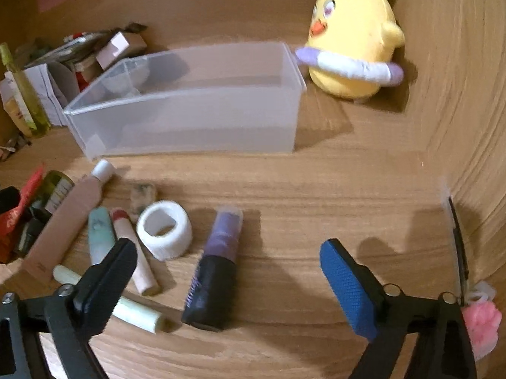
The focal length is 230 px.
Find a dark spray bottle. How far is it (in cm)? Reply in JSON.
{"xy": [209, 302], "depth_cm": 11.8}
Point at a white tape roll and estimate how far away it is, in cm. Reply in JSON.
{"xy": [163, 214], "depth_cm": 17.5}
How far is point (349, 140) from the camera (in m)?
0.236
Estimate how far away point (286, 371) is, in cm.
10.1
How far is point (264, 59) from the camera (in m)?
0.302
